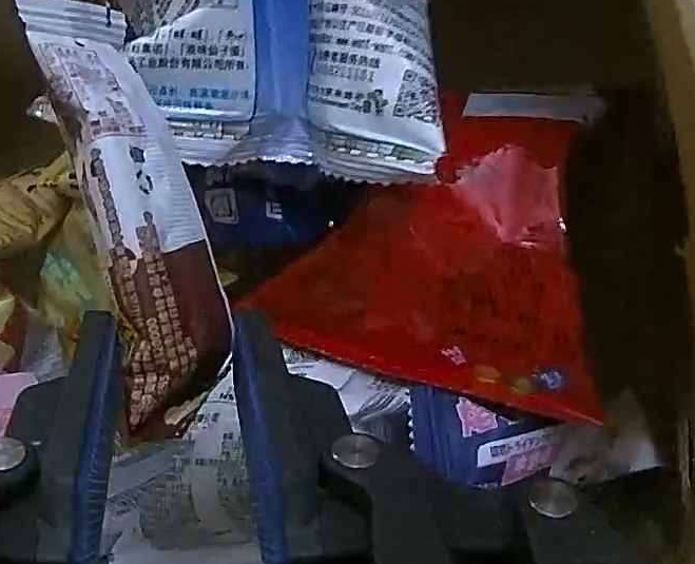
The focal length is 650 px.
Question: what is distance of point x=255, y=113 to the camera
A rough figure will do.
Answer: 14 cm

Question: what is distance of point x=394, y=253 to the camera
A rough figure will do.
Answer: 15 cm

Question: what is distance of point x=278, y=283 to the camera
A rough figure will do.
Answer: 17 cm

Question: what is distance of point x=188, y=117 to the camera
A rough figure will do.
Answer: 13 cm

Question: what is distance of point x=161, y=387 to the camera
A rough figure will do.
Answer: 11 cm

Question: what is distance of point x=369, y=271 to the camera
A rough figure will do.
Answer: 15 cm

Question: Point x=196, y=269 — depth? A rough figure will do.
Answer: 12 cm

